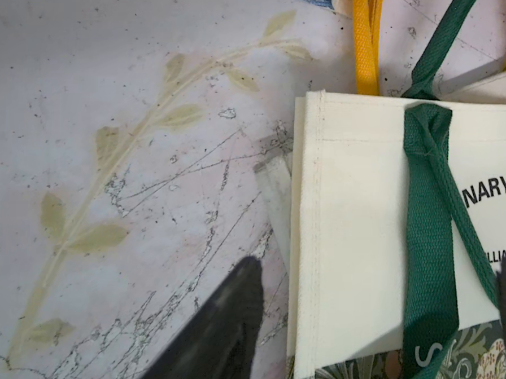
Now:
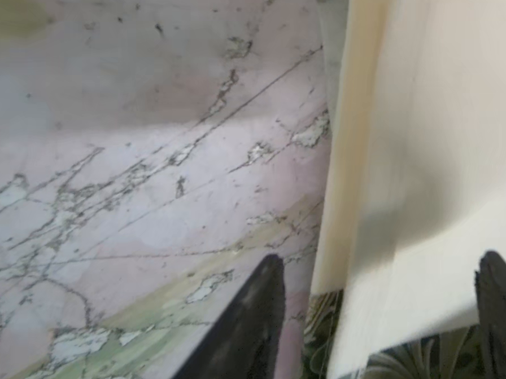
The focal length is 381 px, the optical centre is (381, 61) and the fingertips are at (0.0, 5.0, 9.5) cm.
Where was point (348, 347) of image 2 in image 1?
[302, 361]
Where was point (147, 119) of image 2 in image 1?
[174, 268]
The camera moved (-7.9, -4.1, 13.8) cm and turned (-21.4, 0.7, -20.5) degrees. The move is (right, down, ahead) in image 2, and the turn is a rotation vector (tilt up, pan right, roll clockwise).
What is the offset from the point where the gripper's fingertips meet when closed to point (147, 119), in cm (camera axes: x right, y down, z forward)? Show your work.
In image 1: (174, 268)
Lens distortion: small, but non-square pixels can throw off triangulation
Estimated depth: about 11.7 cm
Right of the camera = (x - centre x) * depth / focal length = (147 - 381) * 11.7 / 381 = -7.2 cm
Down from the camera = (y - centre y) * depth / focal length = (119 - 61) * 11.7 / 381 = 1.8 cm
From the fingertips = (right, down, depth) - fingertips = (-7.2, 1.8, 11.7) - (0.0, 5.0, 9.5) = (-7.2, -3.2, 2.2) cm
If I closed now, would that point be between the fingertips? no
